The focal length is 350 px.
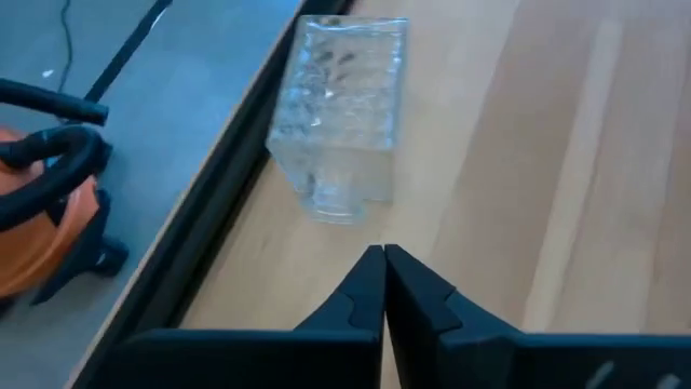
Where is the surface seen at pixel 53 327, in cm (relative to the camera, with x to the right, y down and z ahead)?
(-91.5, 40.2, 107.2)

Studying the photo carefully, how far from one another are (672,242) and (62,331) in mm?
1426

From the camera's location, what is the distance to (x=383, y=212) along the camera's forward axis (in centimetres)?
17.5

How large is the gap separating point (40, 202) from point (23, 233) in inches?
7.65

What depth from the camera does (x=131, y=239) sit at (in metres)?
1.139

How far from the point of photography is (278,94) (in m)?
0.199

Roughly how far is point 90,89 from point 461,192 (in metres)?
1.706

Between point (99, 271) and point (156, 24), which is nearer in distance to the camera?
point (99, 271)

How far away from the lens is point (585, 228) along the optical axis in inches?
6.33

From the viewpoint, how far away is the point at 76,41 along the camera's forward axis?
150.5 centimetres

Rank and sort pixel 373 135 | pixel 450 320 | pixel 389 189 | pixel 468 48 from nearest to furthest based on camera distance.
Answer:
pixel 450 320
pixel 373 135
pixel 389 189
pixel 468 48

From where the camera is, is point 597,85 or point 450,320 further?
point 597,85

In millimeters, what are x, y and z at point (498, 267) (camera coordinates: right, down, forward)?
(69, 32, 159)

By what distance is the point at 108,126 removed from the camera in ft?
4.330

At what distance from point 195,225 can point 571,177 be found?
0.188m

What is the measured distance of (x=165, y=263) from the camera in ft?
0.562

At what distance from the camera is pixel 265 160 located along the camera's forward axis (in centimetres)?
19.3

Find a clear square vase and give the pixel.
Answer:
[344,113]
